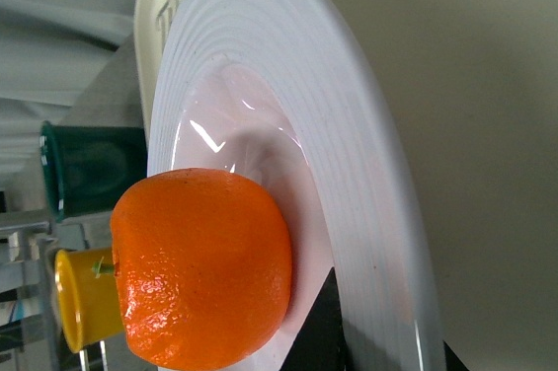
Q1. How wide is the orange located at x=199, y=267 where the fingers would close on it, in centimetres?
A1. Maybe 5.8 cm.

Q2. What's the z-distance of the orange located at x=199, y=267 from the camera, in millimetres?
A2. The camera is 121 mm from the orange located at x=199, y=267.

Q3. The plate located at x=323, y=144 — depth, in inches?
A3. Estimated at 3.0 in.

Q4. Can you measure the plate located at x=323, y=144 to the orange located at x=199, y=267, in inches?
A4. About 2.6 in.

